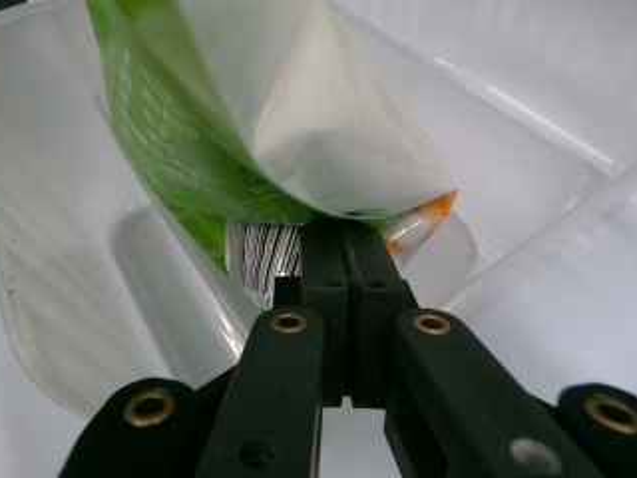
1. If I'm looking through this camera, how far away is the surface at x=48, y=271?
It's 7.1 inches away.
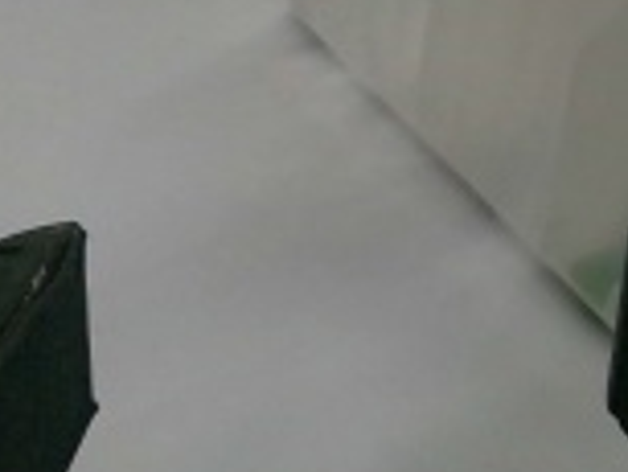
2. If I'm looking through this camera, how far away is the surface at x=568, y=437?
It's 7.5 inches away.
